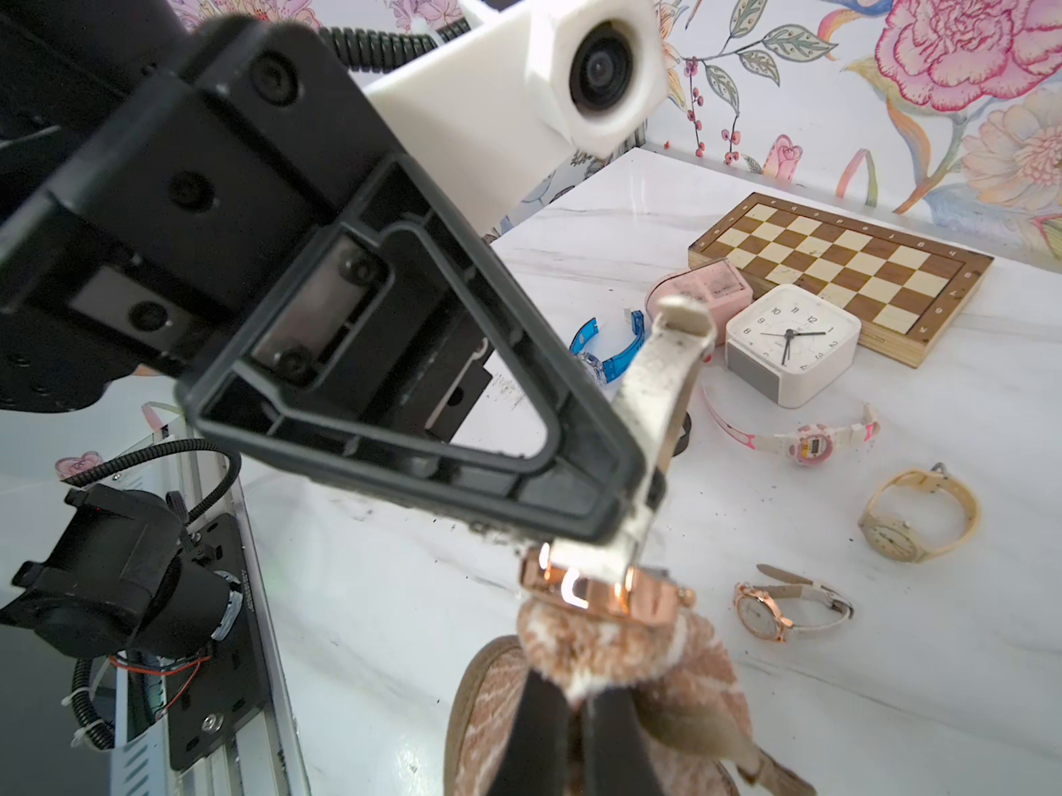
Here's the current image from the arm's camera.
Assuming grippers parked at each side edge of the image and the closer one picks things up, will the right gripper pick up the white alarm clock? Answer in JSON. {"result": "yes"}
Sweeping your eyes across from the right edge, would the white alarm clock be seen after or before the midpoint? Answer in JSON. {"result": "before"}
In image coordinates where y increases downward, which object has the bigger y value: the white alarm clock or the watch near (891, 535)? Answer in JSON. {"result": "the watch"}
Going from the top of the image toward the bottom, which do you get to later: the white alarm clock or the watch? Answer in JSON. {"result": "the watch"}
